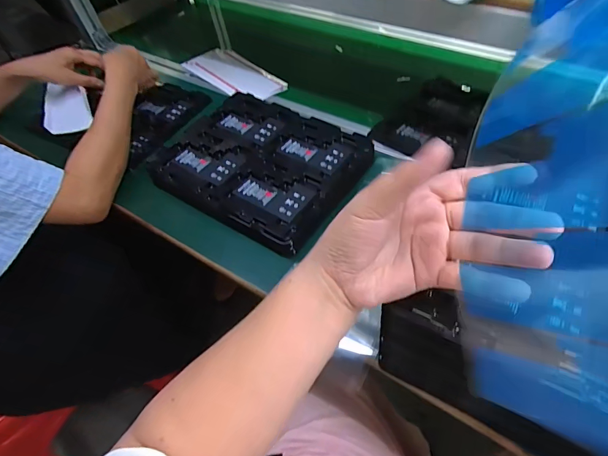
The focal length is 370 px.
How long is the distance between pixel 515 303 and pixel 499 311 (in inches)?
0.59

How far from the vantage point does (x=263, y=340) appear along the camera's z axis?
0.259 meters

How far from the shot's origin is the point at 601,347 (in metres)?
0.230

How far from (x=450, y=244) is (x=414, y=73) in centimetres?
59.2

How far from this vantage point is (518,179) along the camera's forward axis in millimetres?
231

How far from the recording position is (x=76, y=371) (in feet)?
2.475

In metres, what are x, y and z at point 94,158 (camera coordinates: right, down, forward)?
(-0.281, -0.094, 0.529)

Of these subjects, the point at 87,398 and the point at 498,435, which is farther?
the point at 87,398

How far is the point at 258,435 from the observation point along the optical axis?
26.8 cm

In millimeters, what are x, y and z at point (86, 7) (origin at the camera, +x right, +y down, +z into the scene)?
(-467, -479, 850)

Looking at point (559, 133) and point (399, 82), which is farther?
point (399, 82)

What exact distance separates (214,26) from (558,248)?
114.9 centimetres

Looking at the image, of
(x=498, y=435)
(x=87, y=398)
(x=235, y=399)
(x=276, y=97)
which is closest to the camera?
(x=235, y=399)

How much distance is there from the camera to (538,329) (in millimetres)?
242

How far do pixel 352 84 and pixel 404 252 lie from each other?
578 millimetres

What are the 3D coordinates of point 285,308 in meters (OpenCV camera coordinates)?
(-0.012, 0.056, 0.260)

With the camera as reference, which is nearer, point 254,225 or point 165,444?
point 165,444

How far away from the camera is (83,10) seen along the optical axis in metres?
0.838

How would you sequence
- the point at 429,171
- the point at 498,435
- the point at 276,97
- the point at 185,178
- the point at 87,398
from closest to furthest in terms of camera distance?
the point at 429,171, the point at 498,435, the point at 185,178, the point at 276,97, the point at 87,398

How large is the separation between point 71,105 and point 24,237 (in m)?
0.384

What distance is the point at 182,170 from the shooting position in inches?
22.07

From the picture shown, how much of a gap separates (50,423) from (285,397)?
71.9cm

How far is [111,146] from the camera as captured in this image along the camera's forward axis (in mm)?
559
